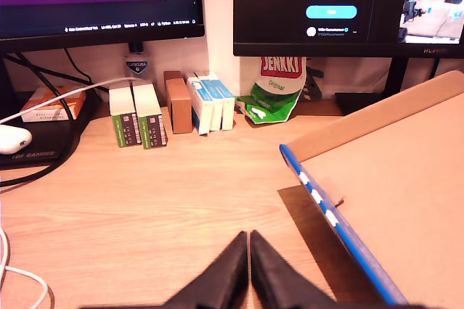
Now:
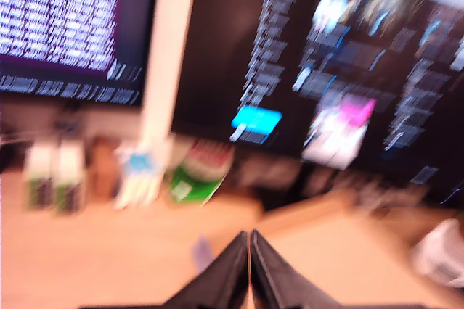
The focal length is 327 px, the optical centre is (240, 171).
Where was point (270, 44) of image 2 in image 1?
out of view
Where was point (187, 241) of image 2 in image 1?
[271, 157]
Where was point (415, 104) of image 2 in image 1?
out of view
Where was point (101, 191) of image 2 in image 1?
[179, 121]
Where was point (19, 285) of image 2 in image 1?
[122, 209]
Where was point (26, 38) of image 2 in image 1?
out of view
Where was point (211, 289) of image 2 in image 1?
on the gripper
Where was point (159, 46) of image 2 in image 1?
out of view
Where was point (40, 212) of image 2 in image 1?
[129, 147]
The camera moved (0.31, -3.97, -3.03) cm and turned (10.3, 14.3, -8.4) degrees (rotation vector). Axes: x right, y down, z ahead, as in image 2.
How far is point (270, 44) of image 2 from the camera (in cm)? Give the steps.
Match in image 1: out of view, so can't triangulate
Depth by eye ≈ 49.2 cm
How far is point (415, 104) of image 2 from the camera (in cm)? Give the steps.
Match in image 1: out of view, so can't triangulate
Depth by eye ≈ 53.9 cm
